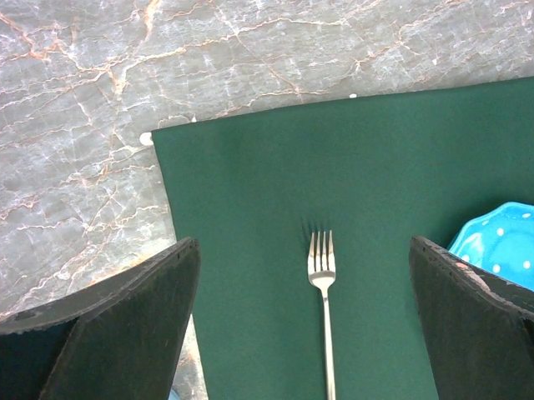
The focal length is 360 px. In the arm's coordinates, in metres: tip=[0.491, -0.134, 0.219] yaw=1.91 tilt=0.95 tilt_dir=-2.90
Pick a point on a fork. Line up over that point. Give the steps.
Fork: pixel (320, 258)
Where the gripper would land: (277, 233)
Gap right in the picture ~ 0.042 m
Gap up in the picture ~ -0.024 m
Picture right, in the arm's axes = (cos(yaw), sin(yaw)) = (cos(1.91), sin(1.91)) = (-0.333, 0.943)
Picture up, in the arm's axes = (-sin(yaw), cos(yaw)) = (-0.943, -0.333)
Move = gap right * picture right + gap up * picture up = 0.042 * (-0.333, 0.943) + (-0.024) * (-0.943, -0.333) = (0.009, 0.048) m
New position = tip + move = (0.491, -0.134) + (0.009, 0.048) = (0.500, -0.086) m
Distance to move = sqrt(0.009**2 + 0.048**2) = 0.049 m
Lined up to begin with (within 0.02 m)? 0.049 >= 0.02, so no
